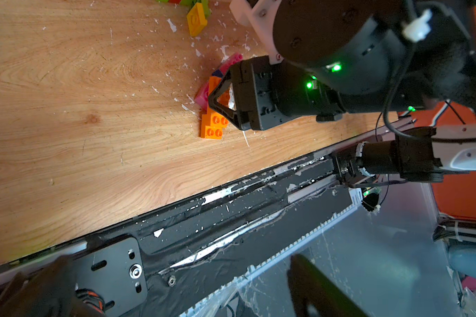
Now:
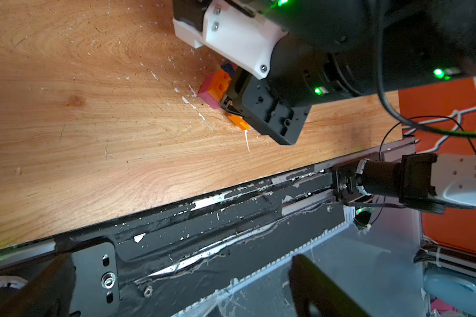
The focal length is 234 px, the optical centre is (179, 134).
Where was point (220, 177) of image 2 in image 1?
[225, 171]
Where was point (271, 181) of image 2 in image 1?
[274, 172]
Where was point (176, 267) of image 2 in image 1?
[195, 257]
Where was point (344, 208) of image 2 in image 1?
[350, 191]
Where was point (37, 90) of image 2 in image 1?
[60, 113]
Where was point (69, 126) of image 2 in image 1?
[89, 140]
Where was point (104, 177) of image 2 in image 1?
[122, 181]
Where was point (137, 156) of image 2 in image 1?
[148, 160]
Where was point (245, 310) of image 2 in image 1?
[265, 295]
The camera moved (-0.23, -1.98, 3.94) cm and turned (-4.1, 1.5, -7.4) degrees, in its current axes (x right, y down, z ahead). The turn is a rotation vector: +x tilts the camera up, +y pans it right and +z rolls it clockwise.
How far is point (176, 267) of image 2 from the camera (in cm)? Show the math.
Same point in image 1: (195, 257)
Lens distortion: small, but non-square pixels can throw off triangulation
Estimated depth ≈ 29.8 cm
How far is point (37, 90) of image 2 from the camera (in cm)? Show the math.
Same point in image 1: (60, 113)
Lens distortion: small
Corrected for the turn = (60, 113) rotated by (4.1, -1.5, 7.4) degrees = (56, 80)
Disparity in x = 56 - 37 = 19 px
Pixels from centre = 56 - 179 = -123 px
Depth = (focal length * move right - pixels from centre * move ahead) / disparity = (234 * (-0.23) - (-123) * 3.94) / 19 = (-53.82 - (-484.62)) / 19 = 430.8 / 19 = 22.7 cm
